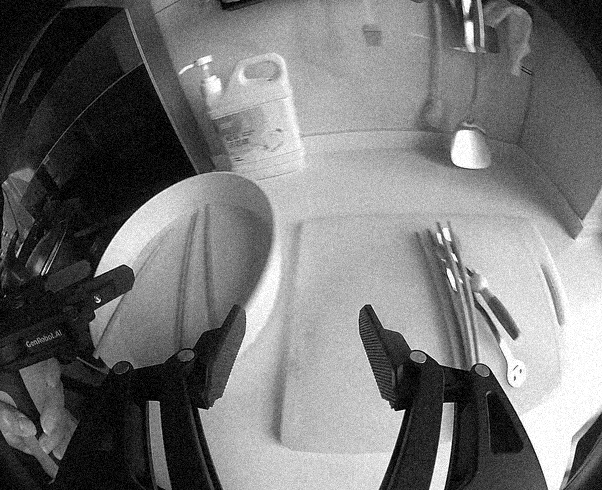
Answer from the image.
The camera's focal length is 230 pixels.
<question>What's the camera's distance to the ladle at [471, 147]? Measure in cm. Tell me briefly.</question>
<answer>30.6cm from the camera.</answer>
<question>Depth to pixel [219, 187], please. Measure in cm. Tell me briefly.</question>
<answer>Looks like 31.8cm.</answer>
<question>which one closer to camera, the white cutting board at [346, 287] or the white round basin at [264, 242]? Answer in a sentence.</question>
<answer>The closer one is the white cutting board.</answer>
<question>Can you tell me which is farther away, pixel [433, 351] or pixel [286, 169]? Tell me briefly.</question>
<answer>Probably pixel [286, 169].</answer>
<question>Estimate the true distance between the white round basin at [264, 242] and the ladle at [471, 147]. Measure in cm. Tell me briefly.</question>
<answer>About 40.1cm, straight-line.</answer>
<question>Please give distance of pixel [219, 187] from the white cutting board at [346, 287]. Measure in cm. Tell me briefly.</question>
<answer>About 23.1cm, straight-line.</answer>
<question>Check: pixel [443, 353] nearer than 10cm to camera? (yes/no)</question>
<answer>No</answer>
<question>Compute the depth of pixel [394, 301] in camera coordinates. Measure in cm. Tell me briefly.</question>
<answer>Maybe 22.3cm.</answer>
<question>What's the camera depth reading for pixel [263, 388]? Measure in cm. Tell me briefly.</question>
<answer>Maybe 20.5cm.</answer>
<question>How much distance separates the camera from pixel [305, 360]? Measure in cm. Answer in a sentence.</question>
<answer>It's roughly 20.8cm from the lens.</answer>
